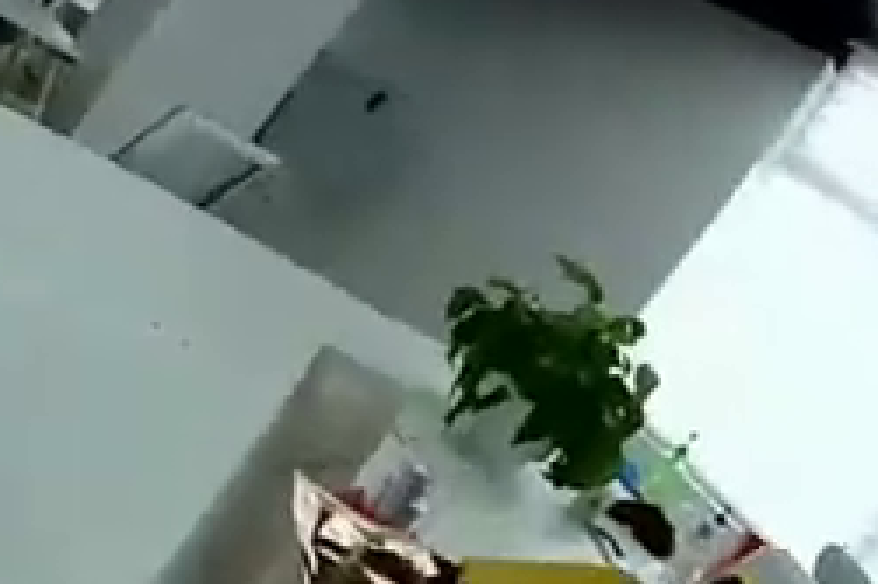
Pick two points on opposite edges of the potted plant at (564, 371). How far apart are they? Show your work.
Real span ~ 35.6 cm
Endpoints: (450, 307), (642, 415)
Apparent span = sqrt((642 - 450)**2 + (415 - 307)**2) = 220 px
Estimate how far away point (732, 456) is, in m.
2.311
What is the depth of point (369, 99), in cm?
355.5
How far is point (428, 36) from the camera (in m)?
3.517
